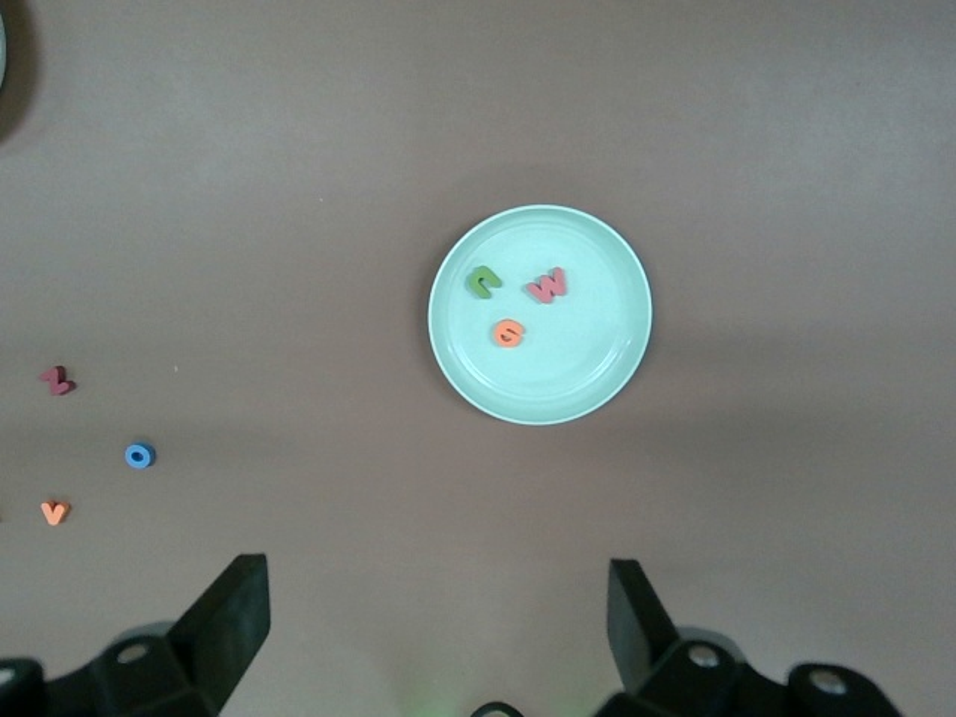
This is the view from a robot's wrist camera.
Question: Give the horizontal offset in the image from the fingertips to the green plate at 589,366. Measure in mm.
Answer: right: 116 mm

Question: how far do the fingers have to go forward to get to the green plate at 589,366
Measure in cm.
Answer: 38.5 cm

